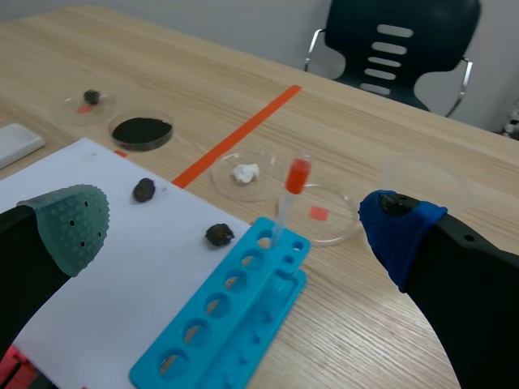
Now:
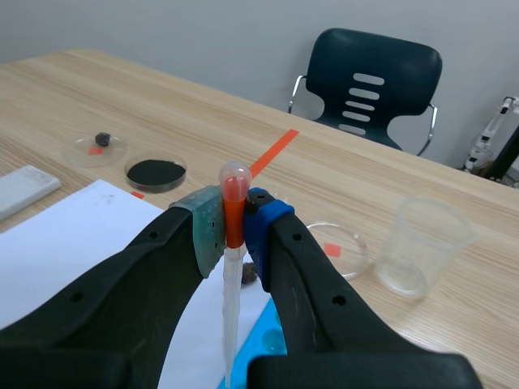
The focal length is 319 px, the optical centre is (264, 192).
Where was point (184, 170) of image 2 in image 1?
[170, 128]
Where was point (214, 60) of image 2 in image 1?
[228, 16]
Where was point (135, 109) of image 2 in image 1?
[130, 66]
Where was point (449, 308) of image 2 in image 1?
hidden
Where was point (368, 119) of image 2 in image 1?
[393, 77]
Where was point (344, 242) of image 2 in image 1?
[333, 205]
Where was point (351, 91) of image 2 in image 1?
[375, 45]
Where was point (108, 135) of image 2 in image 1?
[96, 93]
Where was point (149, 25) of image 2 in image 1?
out of view
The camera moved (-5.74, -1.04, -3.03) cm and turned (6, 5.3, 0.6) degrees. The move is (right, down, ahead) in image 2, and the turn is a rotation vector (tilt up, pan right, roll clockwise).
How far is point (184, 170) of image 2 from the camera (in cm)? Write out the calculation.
Match in image 1: (170, 128)
Lens distortion: small
With the camera's turn undone = (170, 128) rotated by (-6, -5.3, -0.6) degrees = (138, 162)
Shift in x = 138 − 184 = -46 px
Pixels from centre = 138 − 264 = -126 px
Depth = (focal length × move right − pixels from centre × move ahead) / shift = (319 × (-5.74) − (-126) × (-3.03)) / (-46) = (-1831.06 − 381.78) / (-46) = -2212.84 / (-46) = 48.1 cm
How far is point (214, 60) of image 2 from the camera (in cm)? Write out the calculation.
Match in image 1: (228, 16)
Lens distortion: small
With the camera's turn undone = (228, 16) rotated by (-6, -5.3, -0.6) degrees = (199, 56)
Shift in x = 199 − 214 = -15 px
Pixels from centre = 199 − 264 = -65 px
Depth = (focal length × move right − pixels from centre × move ahead) / shift = (319 × (-5.74) − (-65) × (-3.03)) / (-15) = (-1831.06 − 196.95) / (-15) = -2028.01 / (-15) = 135.2 cm
